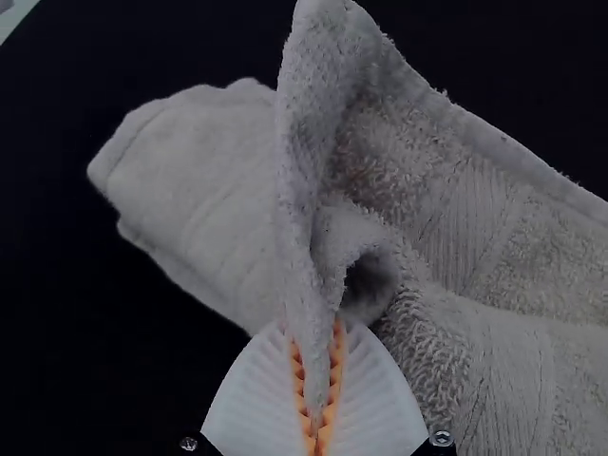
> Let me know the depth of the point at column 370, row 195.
19.2 cm
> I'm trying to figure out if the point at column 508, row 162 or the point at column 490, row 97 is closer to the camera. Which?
The point at column 508, row 162
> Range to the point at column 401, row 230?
19.2 cm
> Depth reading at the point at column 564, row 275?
18.3 cm
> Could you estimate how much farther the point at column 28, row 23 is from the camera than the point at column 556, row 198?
19.6 cm
